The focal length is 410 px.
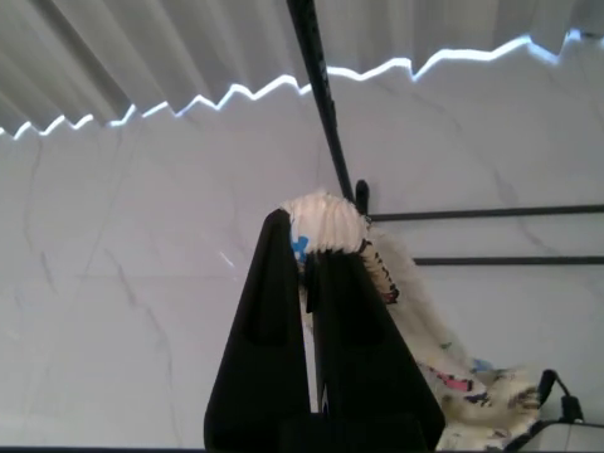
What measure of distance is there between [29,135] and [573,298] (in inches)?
81.41

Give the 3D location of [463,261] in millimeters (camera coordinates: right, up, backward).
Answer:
(413, -90, -1096)

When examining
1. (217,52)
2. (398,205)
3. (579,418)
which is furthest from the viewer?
(217,52)

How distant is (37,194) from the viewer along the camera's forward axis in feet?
5.067

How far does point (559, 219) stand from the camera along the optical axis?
1101 mm

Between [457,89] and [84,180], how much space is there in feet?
4.560

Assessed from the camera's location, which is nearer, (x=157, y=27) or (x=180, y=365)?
(x=180, y=365)

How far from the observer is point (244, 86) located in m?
1.614

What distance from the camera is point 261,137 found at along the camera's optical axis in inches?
58.04

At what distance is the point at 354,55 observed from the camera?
1.498 metres

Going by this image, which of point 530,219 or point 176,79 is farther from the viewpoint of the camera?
point 176,79

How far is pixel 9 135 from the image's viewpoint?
175.9 centimetres

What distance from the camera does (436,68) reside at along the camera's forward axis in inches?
57.78

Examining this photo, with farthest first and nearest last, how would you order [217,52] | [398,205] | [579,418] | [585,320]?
[217,52] → [398,205] → [585,320] → [579,418]

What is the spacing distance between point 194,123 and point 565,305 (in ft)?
4.343

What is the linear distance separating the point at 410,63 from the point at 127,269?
119.4 centimetres

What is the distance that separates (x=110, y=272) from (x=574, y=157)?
4.639 ft

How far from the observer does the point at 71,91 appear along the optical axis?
1580mm

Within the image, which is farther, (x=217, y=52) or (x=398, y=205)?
(x=217, y=52)

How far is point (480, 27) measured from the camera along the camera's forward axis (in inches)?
55.46

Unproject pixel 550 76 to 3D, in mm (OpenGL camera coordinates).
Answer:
(768, 467, -1344)

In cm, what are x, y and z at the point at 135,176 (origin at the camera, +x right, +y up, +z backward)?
(-63.3, 18.8, -151.0)

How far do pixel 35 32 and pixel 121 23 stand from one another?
0.298m
